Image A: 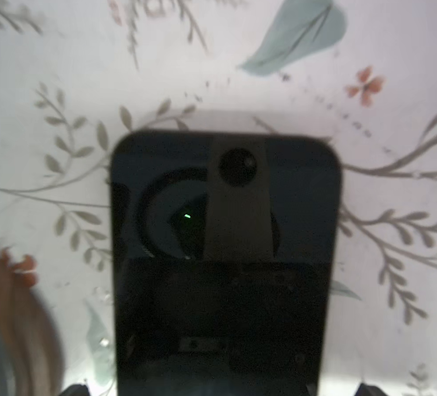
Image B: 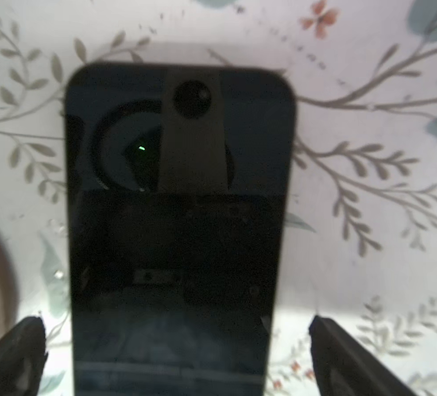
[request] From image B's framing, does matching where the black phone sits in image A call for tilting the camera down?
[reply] no
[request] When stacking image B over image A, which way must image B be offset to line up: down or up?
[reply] down
